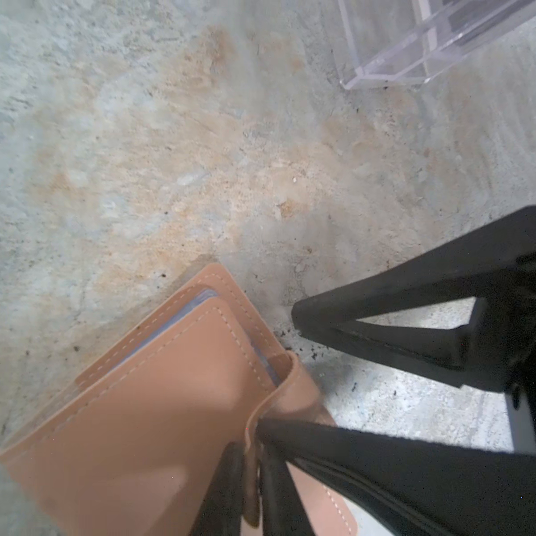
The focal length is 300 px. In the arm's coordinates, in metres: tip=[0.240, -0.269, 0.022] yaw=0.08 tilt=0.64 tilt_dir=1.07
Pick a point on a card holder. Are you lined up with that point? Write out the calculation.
Card holder: at (160, 408)
Going straight down, the gripper lands at: (232, 436)
Gap right in the image ≈ -0.025 m
Gap up in the image ≈ 0.012 m
Image right, in the arm's axes = (cos(yaw), sin(yaw)) = (cos(0.08), sin(0.08)) = (0.997, 0.080)
Image up, in the arm's axes = (-sin(yaw), cos(yaw)) = (-0.080, 0.997)
Move = gap right × image right + gap up × image up = -0.025 × (0.997, 0.080) + 0.012 × (-0.080, 0.997) = (-0.026, 0.010) m
New position = tip + move = (0.240, -0.269) + (-0.026, 0.010) = (0.214, -0.259) m
Distance to move = √((-0.026)² + 0.010²) = 0.028 m
Lined up (within 0.02 m)? 0.028 ≥ 0.02, so no
